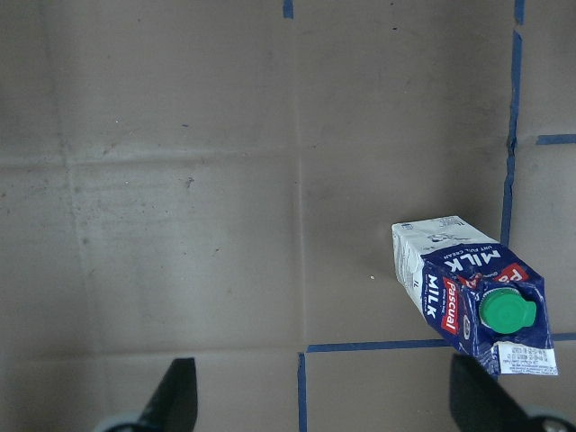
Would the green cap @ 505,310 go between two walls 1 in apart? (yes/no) No.
